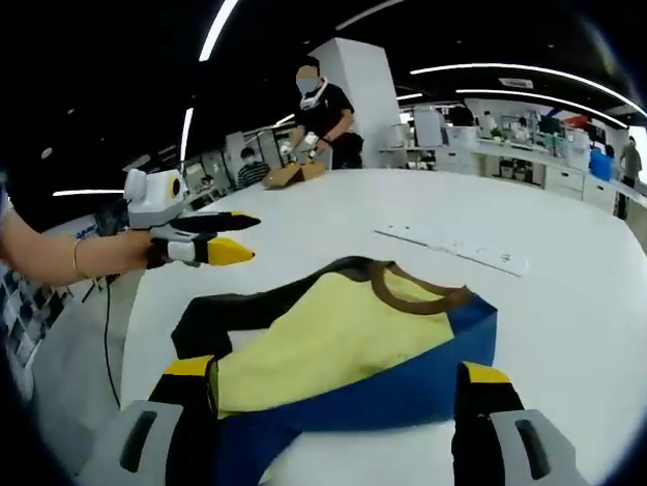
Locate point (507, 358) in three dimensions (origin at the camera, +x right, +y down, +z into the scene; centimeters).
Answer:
(17.6, 10.5, 13.2)

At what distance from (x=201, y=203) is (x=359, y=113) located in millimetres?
4234

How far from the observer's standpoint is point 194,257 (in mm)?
210

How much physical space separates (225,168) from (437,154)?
527.1 cm

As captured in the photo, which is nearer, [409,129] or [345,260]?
[345,260]

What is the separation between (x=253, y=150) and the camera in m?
2.68

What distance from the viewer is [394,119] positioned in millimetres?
2788

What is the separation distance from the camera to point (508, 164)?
2.94m

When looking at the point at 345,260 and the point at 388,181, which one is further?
the point at 388,181

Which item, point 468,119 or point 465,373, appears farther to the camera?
point 468,119

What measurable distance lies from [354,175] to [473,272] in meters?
0.87

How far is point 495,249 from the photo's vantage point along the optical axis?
28.1 cm

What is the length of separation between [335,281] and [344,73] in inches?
118.36

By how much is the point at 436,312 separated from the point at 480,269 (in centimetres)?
11.7

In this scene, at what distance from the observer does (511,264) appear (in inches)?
9.34

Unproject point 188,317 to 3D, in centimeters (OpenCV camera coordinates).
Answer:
(-21.2, 11.1, 28.2)

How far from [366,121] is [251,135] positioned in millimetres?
4143

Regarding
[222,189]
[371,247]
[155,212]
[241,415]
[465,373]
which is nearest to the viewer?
[465,373]

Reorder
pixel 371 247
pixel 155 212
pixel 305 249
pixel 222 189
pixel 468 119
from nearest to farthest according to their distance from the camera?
pixel 155 212 < pixel 371 247 < pixel 305 249 < pixel 468 119 < pixel 222 189

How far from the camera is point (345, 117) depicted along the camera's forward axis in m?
1.39

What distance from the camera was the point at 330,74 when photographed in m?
2.37

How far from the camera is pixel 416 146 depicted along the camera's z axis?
82.88 inches

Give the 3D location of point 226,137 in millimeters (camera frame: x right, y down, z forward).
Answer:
(-2672, -2943, 5124)
